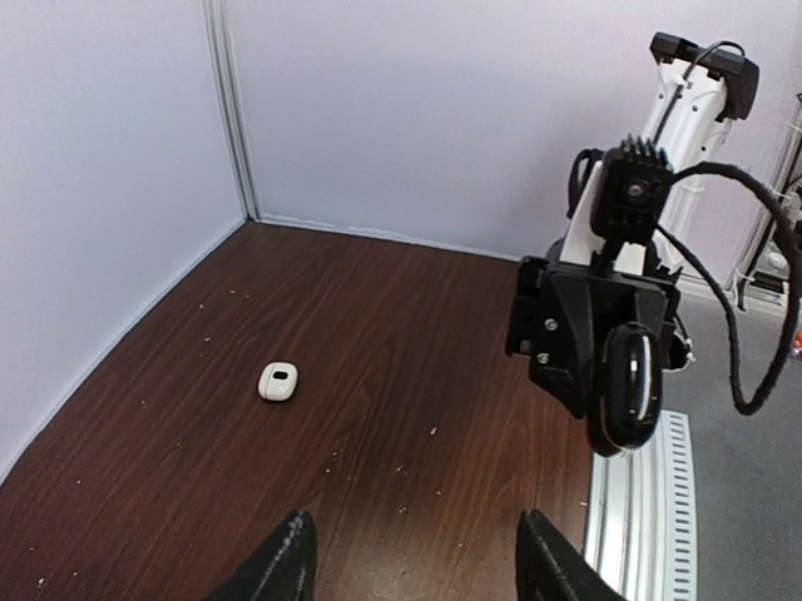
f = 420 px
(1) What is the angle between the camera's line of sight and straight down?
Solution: 51 degrees
